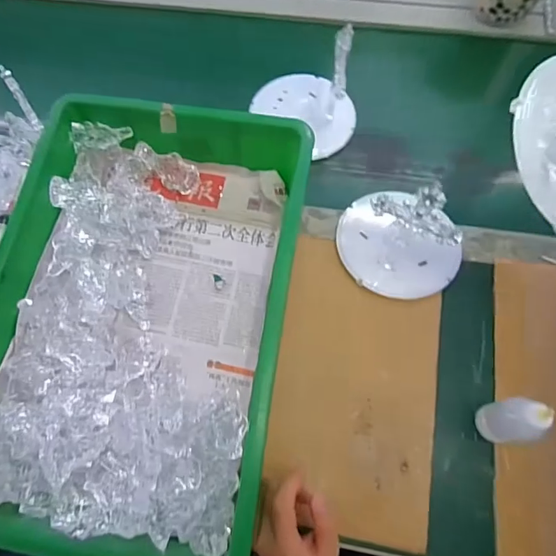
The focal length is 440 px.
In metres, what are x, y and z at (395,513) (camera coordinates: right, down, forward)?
(0.103, 0.213, 0.406)

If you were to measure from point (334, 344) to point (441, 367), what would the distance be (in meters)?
0.108

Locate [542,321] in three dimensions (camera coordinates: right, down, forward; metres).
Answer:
(0.267, 0.046, 0.484)

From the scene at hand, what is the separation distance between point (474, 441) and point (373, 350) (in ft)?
0.404

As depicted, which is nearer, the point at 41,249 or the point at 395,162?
the point at 41,249

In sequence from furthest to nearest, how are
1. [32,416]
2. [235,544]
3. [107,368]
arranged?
[107,368], [32,416], [235,544]

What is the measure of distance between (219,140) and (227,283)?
6.07 inches

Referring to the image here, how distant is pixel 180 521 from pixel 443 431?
10.24 inches

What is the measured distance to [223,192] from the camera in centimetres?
51.4

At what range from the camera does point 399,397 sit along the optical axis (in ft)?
1.460

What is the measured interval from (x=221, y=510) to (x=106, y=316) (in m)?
0.214

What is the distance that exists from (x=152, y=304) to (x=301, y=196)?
0.190m

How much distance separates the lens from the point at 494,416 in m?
0.409

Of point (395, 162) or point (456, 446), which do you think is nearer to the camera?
point (456, 446)

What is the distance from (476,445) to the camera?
17.26 inches

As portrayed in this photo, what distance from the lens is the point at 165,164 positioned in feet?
1.630

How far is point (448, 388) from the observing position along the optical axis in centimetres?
45.3

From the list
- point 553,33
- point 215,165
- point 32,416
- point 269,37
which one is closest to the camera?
point 32,416

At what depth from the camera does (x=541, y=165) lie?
1.045ft

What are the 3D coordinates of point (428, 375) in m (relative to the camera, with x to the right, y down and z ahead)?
(0.146, 0.097, 0.453)

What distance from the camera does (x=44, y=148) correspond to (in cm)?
42.1

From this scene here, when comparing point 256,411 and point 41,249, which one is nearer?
point 256,411

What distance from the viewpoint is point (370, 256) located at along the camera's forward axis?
0.493 meters
